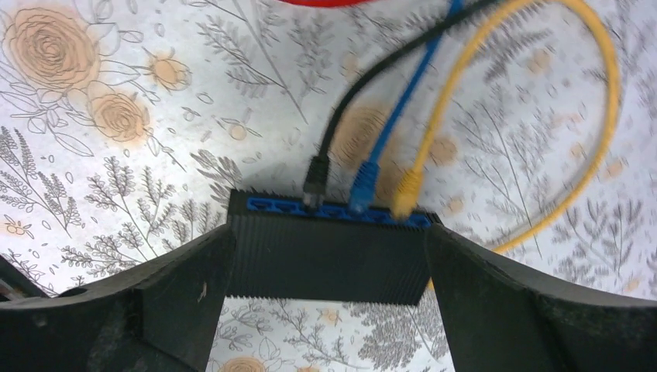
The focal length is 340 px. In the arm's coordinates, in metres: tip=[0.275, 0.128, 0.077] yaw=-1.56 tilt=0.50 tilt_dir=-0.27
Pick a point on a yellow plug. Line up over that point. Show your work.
Yellow plug: pixel (407, 193)
Going straight down, the gripper lands at: (317, 189)
Offset right in the picture: about 0.055 m
Offset up in the picture: about -0.007 m
Picture right, in the arm's axes = (cos(yaw), sin(yaw)) = (cos(-1.56), sin(-1.56)) = (0.011, -1.000)
Picture up, in the arm's axes = (-sin(yaw), cos(yaw)) = (1.000, 0.011)
Move = offset right * picture right + offset up * picture up = 0.055 * (0.011, -1.000) + (-0.007) * (1.000, 0.011) = (-0.006, -0.055) m
Target = tip + move = (0.275, 0.128) + (-0.006, -0.055) = (0.269, 0.073) m
Distance to move = sqrt((-0.006)^2 + (-0.055)^2) = 0.055 m
Lined up before moving (within 0.02 m)? 0.055 >= 0.02, so no
